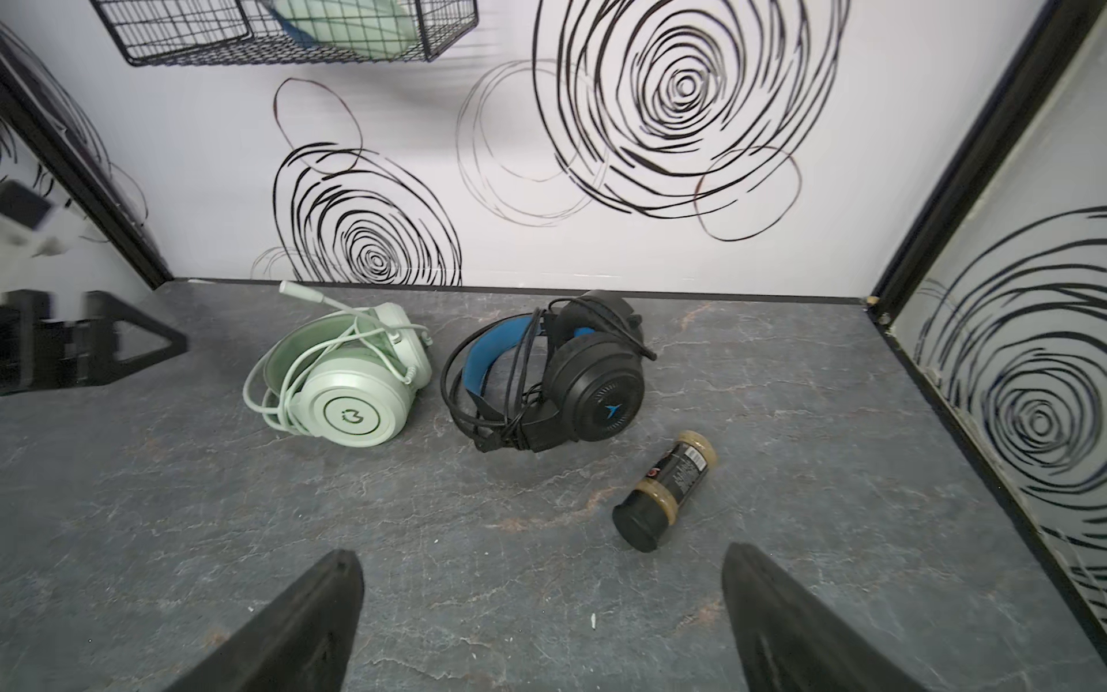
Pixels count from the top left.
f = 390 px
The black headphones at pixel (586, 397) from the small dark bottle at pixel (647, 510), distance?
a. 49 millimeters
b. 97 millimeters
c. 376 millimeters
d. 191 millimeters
b
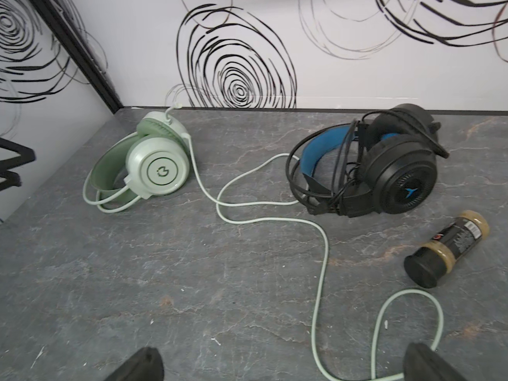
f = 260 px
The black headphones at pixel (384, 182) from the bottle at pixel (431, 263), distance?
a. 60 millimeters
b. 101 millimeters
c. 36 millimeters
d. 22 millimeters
b
